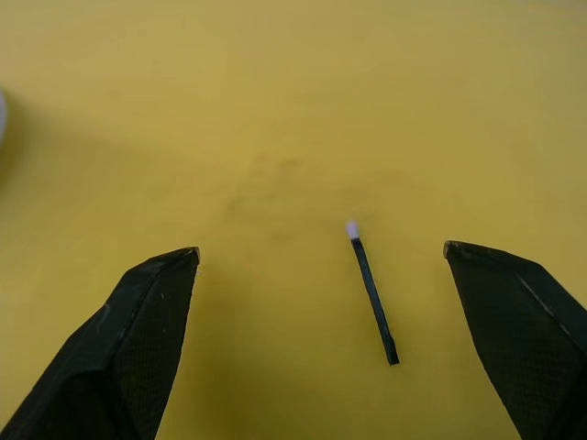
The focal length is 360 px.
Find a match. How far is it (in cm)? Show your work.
Pixel: (373, 293)
Edge pixels: (349, 221), (395, 363)
Size in pixels = √((395 − 349)² + (363 − 221)²) = 149 px
Real size ≈ 5.0 cm
Distance = focal length × real size ÷ size in pixels = 360 × 5.0 ÷ 149 = 12.1 cm
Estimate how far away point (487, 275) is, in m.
0.083
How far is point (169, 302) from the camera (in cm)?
7.9
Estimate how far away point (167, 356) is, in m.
0.077
